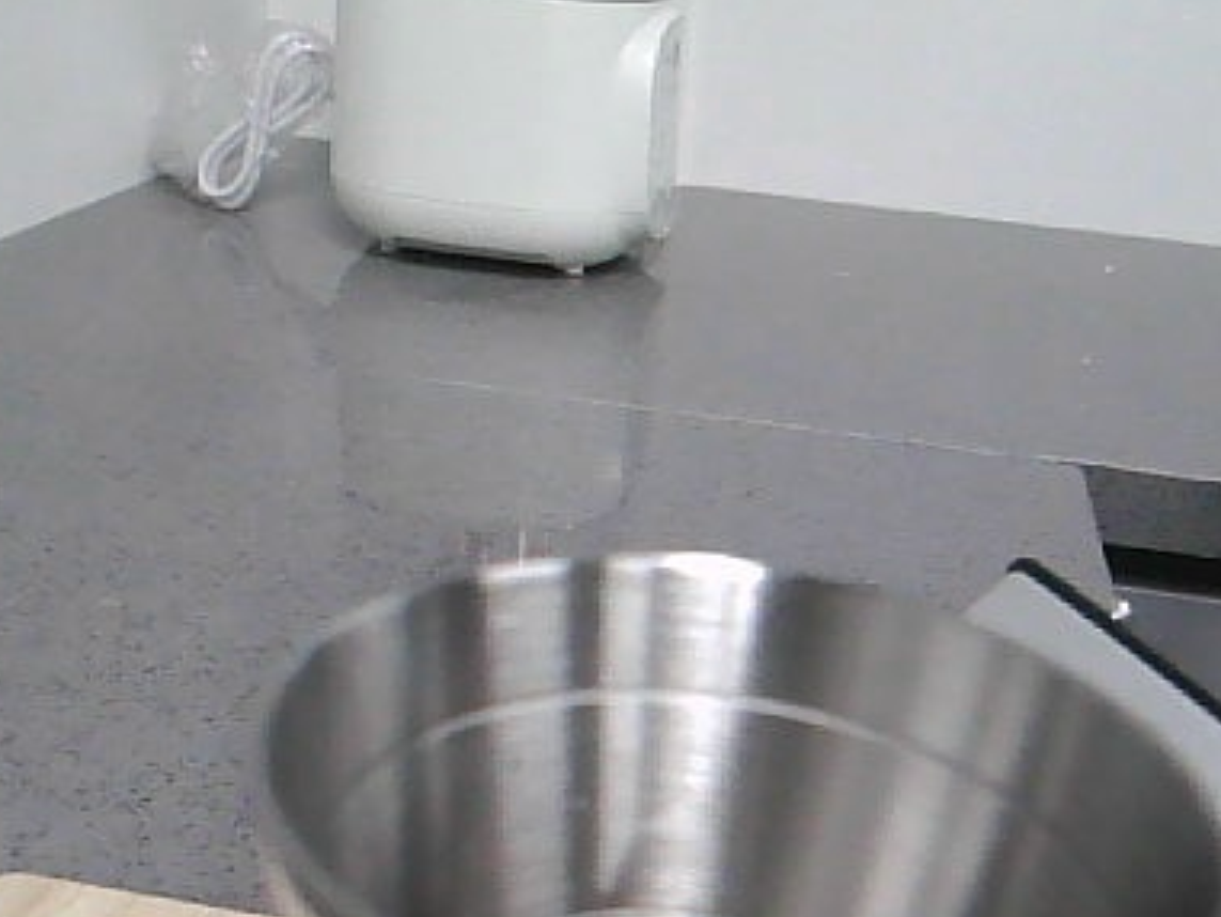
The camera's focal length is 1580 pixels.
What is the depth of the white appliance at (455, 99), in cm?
95.9
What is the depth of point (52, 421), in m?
0.689
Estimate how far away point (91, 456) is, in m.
0.656
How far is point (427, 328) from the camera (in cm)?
87.2
